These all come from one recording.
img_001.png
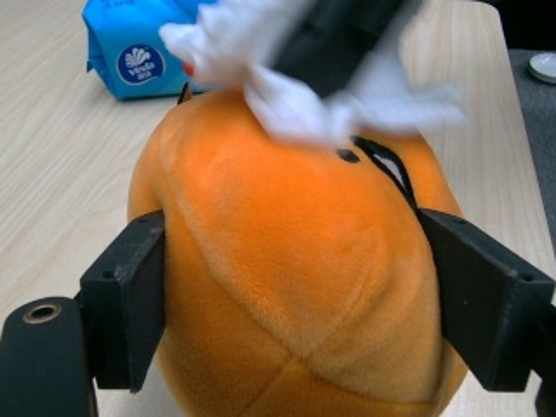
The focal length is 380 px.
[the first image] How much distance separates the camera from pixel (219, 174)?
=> 7.4 cm.
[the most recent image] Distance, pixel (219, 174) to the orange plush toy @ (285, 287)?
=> 2.5 cm.
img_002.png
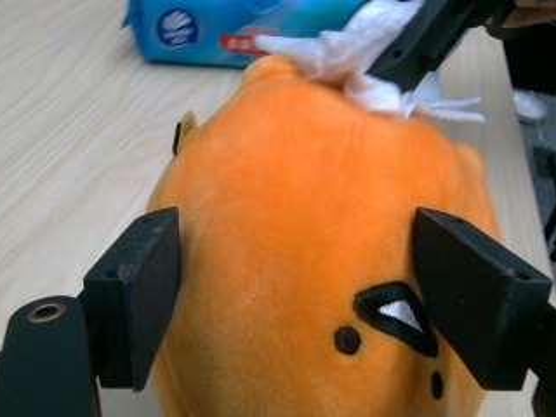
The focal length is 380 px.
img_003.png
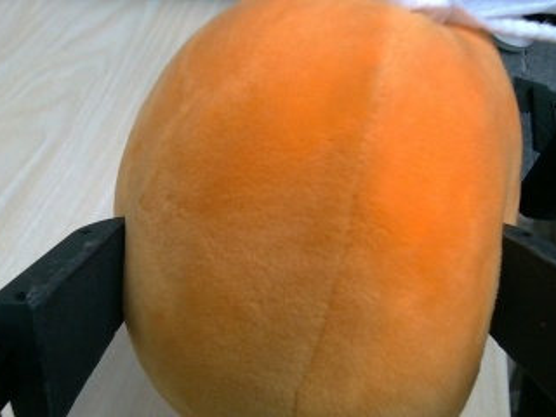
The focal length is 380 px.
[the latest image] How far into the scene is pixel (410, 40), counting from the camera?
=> 6.4 cm.
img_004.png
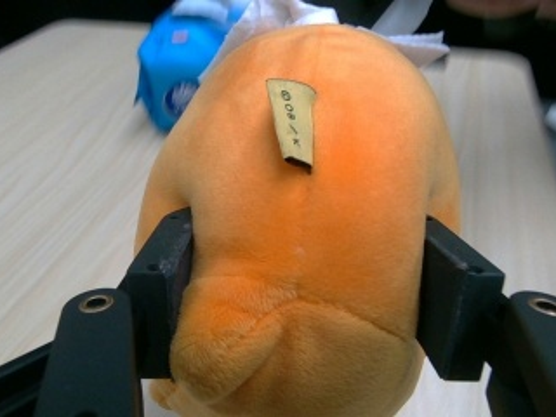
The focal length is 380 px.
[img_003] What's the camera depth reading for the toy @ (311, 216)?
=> 6.0 cm.
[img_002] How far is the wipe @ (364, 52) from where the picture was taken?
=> 12.3 cm.
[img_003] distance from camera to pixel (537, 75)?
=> 131.6 cm.
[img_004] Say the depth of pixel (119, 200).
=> 25.8 cm.
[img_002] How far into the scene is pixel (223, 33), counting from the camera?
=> 28.3 cm.
